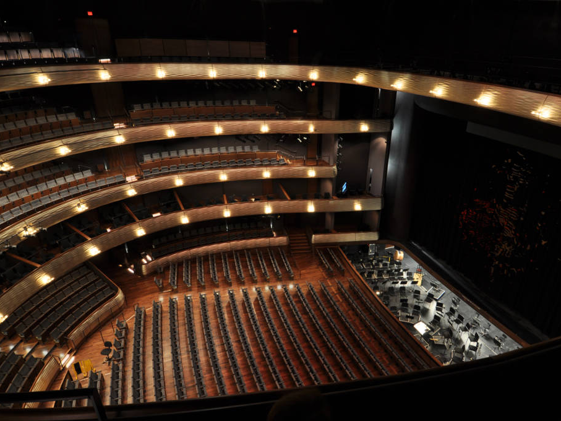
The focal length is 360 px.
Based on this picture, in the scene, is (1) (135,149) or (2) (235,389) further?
(1) (135,149)

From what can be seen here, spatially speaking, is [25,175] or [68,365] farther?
[25,175]

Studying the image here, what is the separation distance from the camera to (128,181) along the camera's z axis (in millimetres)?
13476

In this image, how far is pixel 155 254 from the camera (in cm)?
1469

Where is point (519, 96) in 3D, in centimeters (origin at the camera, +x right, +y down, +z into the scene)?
(516, -246, 752)

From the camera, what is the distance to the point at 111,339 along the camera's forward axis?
1101cm

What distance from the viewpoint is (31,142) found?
1125 cm

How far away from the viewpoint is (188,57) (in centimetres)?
1355

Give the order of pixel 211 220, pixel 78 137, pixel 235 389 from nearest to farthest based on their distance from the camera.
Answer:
1. pixel 235 389
2. pixel 78 137
3. pixel 211 220

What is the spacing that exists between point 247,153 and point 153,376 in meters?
9.99

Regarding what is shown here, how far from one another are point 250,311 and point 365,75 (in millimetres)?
9240

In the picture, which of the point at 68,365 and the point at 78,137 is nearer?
the point at 68,365

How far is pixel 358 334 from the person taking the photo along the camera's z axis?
11368 millimetres

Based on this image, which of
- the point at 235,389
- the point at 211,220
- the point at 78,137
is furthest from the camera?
the point at 211,220

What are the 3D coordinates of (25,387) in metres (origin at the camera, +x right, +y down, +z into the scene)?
(-5.93, 4.12, 8.47)

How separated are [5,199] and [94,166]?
3741 mm

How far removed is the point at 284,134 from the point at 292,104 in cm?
147

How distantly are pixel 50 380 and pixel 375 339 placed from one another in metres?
9.10

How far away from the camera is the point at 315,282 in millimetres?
14207

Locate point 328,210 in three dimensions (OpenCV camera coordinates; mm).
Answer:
(2162, 15, 15818)

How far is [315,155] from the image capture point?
668 inches

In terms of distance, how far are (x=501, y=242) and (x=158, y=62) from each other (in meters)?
13.0

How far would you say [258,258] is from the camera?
1549 cm
